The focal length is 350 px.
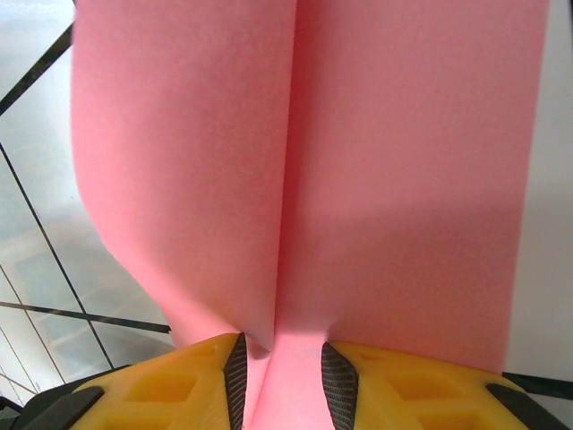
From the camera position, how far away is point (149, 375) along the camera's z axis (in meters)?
0.069

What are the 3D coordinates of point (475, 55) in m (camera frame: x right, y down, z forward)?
(0.026, -0.023, 0.048)

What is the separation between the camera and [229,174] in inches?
2.98

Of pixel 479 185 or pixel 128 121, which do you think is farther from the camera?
pixel 128 121

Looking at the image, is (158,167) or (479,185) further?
(158,167)

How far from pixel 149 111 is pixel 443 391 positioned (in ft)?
0.271

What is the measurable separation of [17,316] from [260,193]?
0.804 feet

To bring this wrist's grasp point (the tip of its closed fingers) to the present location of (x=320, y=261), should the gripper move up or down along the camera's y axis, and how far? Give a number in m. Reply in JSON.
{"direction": "up", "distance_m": 0.026}

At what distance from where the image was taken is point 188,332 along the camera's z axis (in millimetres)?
103

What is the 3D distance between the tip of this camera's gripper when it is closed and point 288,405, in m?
0.017

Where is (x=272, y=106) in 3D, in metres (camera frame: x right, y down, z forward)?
(-0.003, -0.021, 0.067)

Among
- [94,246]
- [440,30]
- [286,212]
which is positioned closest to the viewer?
[440,30]

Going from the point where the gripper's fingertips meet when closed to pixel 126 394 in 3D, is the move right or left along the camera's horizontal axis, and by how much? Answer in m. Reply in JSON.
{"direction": "left", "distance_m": 0.030}

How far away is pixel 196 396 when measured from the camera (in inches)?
2.41

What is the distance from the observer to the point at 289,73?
0.208 feet

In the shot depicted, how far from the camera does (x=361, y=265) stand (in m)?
0.067

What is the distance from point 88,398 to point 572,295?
0.257 feet

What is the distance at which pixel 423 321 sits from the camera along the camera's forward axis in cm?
6.6

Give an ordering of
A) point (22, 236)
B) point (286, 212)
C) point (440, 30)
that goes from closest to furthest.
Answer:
point (440, 30) < point (286, 212) < point (22, 236)

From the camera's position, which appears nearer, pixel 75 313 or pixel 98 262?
pixel 98 262

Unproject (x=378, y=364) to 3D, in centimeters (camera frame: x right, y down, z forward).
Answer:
(1.8, 2.9, 7.0)

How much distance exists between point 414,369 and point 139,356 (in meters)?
0.118

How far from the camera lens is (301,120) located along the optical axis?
6.5 centimetres

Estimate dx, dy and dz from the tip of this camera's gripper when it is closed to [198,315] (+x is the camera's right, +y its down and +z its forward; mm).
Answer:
(-26, -8, 2)

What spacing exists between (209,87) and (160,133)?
17mm

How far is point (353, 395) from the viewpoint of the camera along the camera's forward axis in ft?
0.233

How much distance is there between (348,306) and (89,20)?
84mm
